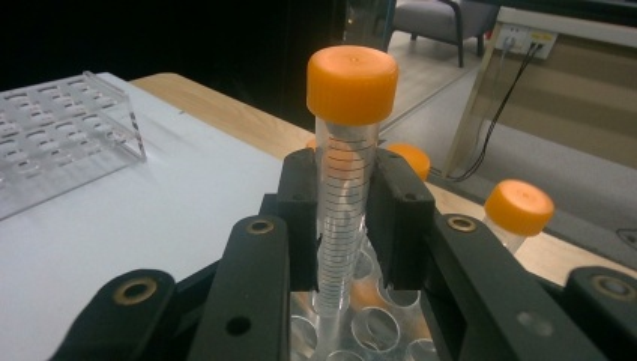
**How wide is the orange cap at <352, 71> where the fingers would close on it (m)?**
0.019m or so.

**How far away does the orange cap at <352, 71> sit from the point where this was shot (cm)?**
Depth: 6.8cm.

